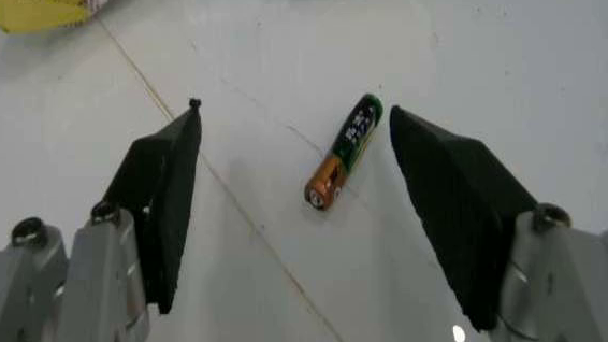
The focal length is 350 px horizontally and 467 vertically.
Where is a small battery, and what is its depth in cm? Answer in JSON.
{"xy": [322, 189], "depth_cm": 12.6}
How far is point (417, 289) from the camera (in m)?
0.11
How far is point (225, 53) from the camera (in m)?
0.19
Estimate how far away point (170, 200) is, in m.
0.10
